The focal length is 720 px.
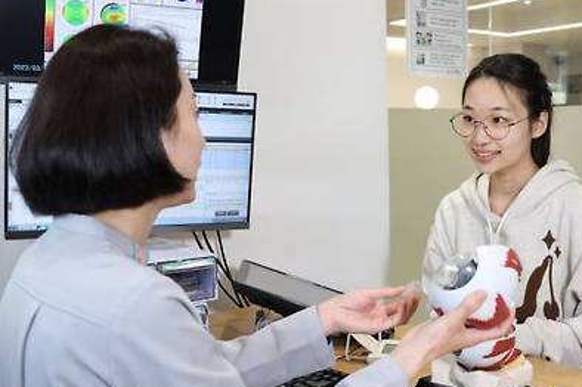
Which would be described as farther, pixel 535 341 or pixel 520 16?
pixel 520 16

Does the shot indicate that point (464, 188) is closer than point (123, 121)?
No

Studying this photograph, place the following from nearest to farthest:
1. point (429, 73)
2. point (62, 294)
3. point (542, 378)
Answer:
1. point (62, 294)
2. point (542, 378)
3. point (429, 73)

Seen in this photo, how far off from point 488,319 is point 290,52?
129 centimetres

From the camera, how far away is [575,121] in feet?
9.94

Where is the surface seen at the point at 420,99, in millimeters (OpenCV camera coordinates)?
(611, -443, 3365)

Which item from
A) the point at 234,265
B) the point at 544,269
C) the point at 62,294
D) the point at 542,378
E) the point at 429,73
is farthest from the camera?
the point at 429,73

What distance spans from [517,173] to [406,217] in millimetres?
1798

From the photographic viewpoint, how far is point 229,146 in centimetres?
186

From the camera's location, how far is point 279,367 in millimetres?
1255

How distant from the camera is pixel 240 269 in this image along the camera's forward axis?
6.55 feet

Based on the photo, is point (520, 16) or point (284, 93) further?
point (520, 16)

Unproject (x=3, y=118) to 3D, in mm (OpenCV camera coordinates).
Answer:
(-692, -180, 1764)

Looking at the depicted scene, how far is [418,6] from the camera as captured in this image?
8.64 feet

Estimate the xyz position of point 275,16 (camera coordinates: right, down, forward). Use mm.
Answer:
(-46, -539, 2192)

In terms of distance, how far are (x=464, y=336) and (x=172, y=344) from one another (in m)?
0.49

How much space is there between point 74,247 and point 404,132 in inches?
109

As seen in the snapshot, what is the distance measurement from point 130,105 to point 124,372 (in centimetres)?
33

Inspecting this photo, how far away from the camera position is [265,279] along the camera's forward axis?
1.82 metres

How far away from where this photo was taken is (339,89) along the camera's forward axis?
2341 mm

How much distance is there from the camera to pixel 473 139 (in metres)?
1.89

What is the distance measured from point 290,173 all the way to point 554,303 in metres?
0.88

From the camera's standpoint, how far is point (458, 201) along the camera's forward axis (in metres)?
2.06
